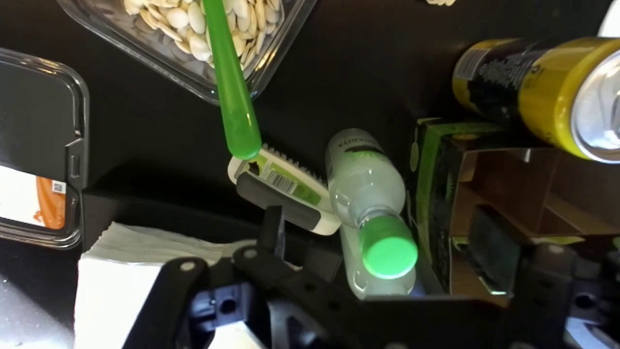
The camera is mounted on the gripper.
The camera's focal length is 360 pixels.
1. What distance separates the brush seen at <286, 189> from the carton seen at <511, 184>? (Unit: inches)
6.5 in.
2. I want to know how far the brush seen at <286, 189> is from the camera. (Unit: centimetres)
28.9 cm.
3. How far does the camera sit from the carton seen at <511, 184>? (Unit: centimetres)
24.7 cm.
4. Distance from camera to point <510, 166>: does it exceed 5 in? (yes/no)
Yes.
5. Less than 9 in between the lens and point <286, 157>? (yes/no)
No.
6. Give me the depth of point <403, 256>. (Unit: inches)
6.4 in.
